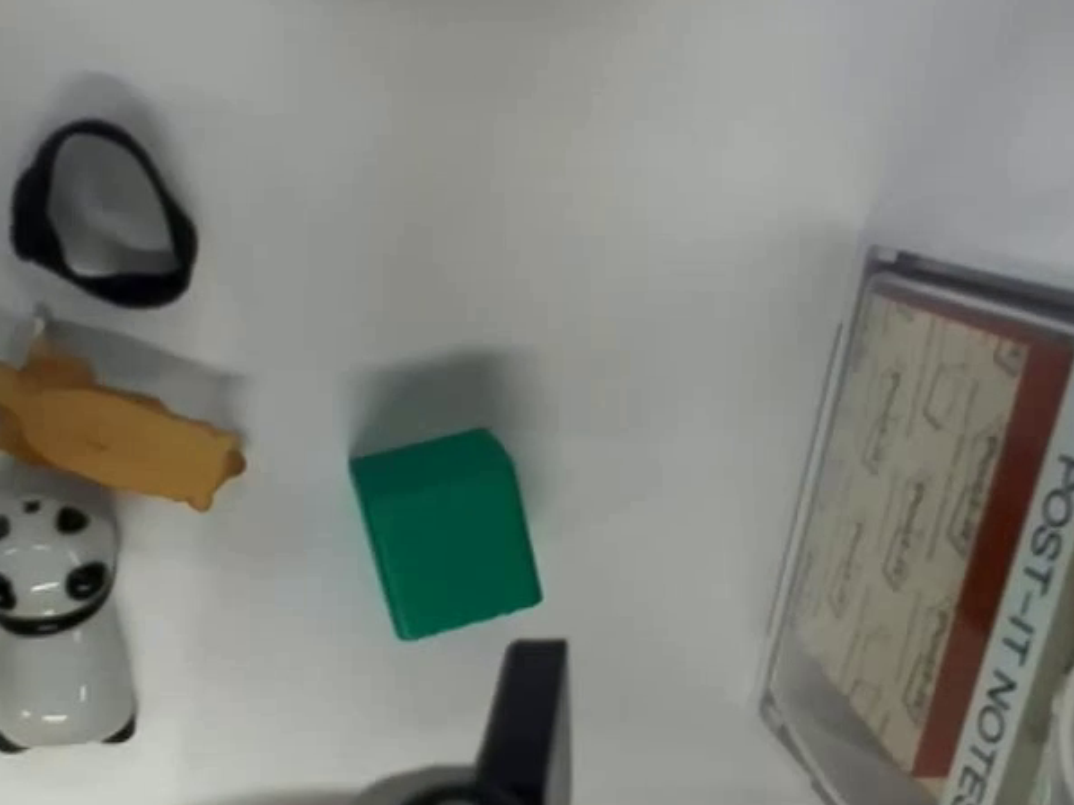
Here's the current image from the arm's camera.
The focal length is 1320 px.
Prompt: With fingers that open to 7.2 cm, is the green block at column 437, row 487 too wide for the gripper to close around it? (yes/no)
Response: no

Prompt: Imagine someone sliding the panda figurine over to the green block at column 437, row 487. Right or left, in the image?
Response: right

